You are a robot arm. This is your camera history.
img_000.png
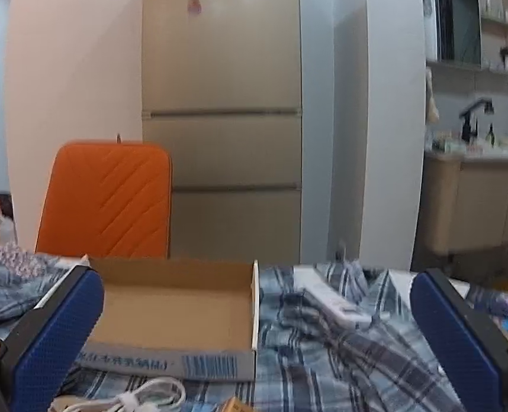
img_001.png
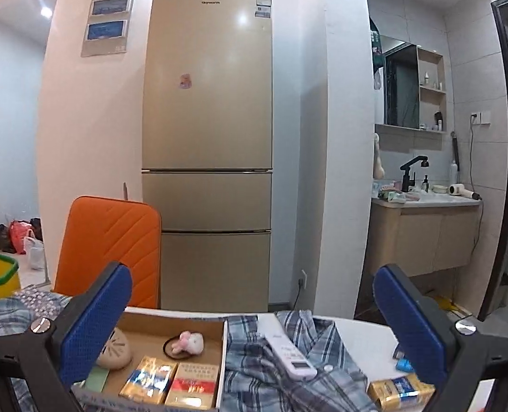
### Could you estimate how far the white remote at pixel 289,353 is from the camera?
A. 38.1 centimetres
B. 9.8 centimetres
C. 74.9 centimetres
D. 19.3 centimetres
A.

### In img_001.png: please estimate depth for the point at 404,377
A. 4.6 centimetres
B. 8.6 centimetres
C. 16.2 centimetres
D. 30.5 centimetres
D.

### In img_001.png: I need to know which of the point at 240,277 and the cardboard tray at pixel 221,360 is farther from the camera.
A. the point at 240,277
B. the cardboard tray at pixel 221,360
A.

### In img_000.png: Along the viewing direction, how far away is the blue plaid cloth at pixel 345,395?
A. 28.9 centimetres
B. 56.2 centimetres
A.

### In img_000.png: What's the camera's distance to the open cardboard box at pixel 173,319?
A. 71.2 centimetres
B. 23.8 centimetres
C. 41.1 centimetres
C.

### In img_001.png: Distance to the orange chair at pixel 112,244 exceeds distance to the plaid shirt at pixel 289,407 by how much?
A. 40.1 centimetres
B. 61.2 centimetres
A.

